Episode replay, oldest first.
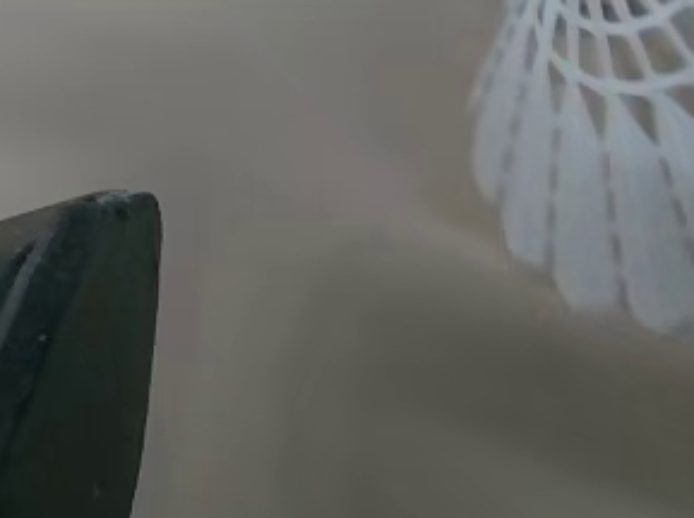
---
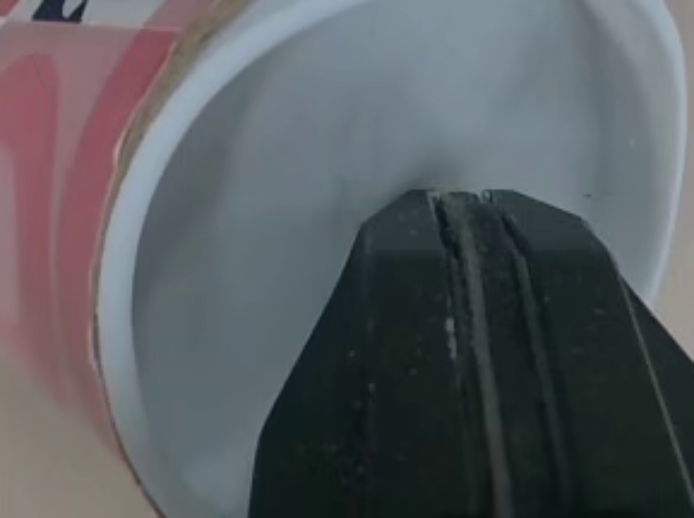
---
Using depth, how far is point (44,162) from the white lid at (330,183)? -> ~0.030 meters
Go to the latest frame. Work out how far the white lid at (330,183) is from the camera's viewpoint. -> ~0.106 meters
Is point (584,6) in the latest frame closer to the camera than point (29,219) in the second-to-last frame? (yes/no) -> No
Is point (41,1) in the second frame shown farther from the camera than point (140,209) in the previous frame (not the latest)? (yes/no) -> Yes
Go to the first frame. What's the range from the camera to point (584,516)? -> ~0.101 meters
